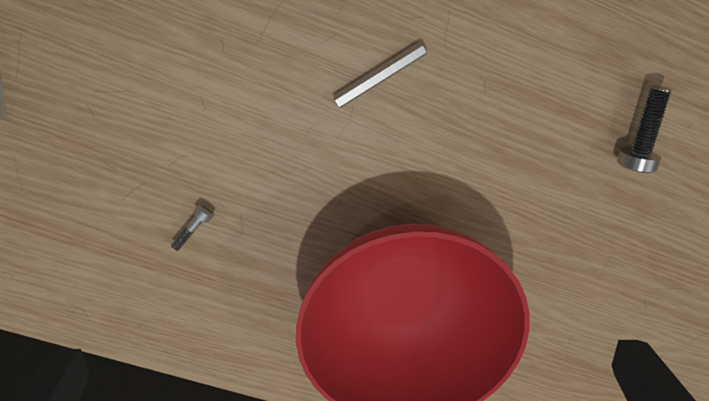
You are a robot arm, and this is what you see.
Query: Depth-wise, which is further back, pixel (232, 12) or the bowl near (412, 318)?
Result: The bowl near (412, 318).
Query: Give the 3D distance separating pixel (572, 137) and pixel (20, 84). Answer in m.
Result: 0.317 meters.
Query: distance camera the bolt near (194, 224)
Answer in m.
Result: 0.359 meters.
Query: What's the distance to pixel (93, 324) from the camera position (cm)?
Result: 39.5 centimeters.
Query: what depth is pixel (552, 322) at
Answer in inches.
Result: 16.2 inches.
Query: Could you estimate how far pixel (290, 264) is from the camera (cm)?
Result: 38.4 centimeters.
